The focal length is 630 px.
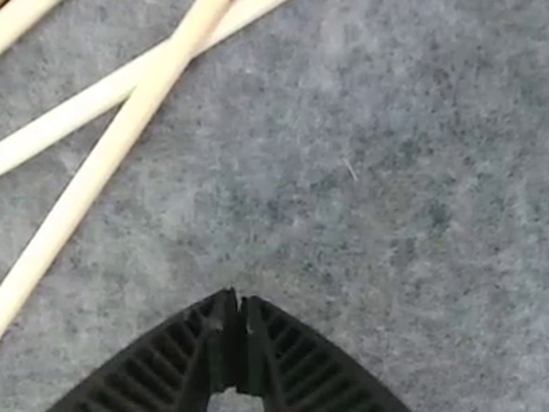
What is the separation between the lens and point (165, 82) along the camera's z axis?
14.2 centimetres

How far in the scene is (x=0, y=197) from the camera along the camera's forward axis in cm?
14.1

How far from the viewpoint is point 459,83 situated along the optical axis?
0.511ft

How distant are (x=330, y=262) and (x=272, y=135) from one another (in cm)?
3.5

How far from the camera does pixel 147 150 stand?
147 mm

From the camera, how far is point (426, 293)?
16.0cm

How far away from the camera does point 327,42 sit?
15.0 centimetres

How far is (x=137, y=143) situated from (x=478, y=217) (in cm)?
8.6

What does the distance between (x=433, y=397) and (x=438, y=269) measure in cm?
3.3

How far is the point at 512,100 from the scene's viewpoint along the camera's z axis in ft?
0.517

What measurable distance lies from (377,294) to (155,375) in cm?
6.9

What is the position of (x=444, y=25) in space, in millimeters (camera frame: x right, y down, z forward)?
(41, -44, 154)

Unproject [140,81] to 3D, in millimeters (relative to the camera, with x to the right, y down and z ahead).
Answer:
(-30, -28, 141)

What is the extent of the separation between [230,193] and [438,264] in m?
0.056

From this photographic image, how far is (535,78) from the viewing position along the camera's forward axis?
0.517 feet

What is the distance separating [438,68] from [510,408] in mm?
90

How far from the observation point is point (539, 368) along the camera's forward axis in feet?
0.545

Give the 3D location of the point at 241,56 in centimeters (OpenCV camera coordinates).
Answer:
(-0.8, -3.5, 14.8)
